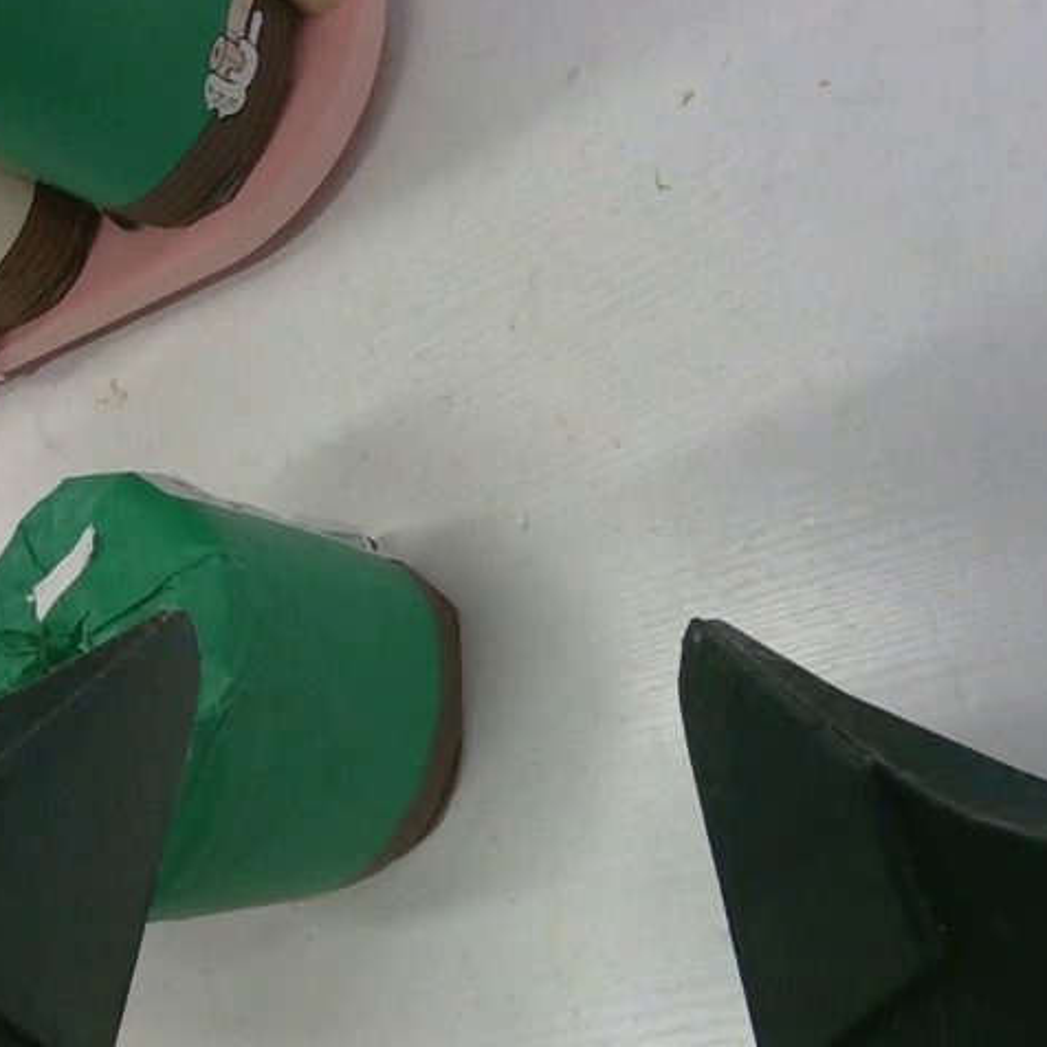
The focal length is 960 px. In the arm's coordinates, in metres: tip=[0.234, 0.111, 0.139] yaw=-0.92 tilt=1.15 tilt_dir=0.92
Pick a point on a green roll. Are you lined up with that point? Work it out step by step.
Green roll: at (328, 711)
Going straight down, the gripper lands at: (702, 668)
Gap right in the image ~ -0.074 m
Gap up in the image ~ -0.011 m
Image right, in the arm's axes = (cos(yaw), sin(yaw)) = (cos(-0.92), sin(-0.92)) = (0.606, -0.796)
Image up, in the arm's axes = (-sin(yaw), cos(yaw)) = (0.796, 0.606)
Move = gap right * image right + gap up * image up = -0.074 * (0.606, -0.796) + (-0.011) * (0.796, 0.606) = (-0.054, 0.052) m
Target = tip + move = (0.234, 0.111) + (-0.054, 0.052) = (0.180, 0.163) m
Length of the move = sqrt((-0.054)**2 + 0.052**2) = 0.075 m
Lined up (within 0.02 m)? 0.075 >= 0.02, so no
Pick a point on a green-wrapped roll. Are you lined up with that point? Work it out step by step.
Green-wrapped roll: at (115, 89)
Going straight down, the gripper lands at: (702, 668)
Gap right in the image ~ -0.161 m
Gap up in the image ~ 0.191 m
Image right, in the arm's axes = (cos(yaw), sin(yaw)) = (cos(-0.92), sin(-0.92)) = (0.606, -0.796)
Image up, in the arm's axes = (-sin(yaw), cos(yaw)) = (0.796, 0.606)
Move = gap right * image right + gap up * image up = -0.161 * (0.606, -0.796) + 0.191 * (0.796, 0.606) = (0.054, 0.244) m
Target = tip + move = (0.234, 0.111) + (0.054, 0.244) = (0.288, 0.355) m
Length of the move = sqrt(0.054**2 + 0.244**2) = 0.250 m
Lined up (within 0.02 m)? 0.250 >= 0.02, so no
